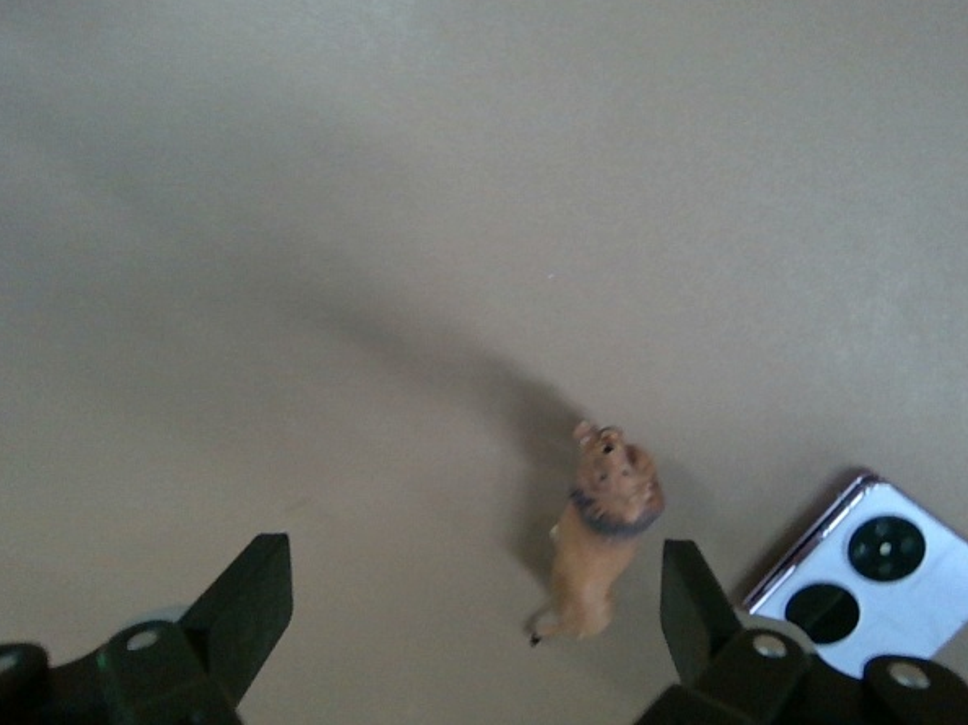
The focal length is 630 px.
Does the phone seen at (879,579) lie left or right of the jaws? right
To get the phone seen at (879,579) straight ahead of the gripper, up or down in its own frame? down
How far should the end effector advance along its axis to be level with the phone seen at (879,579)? 0.10 metres
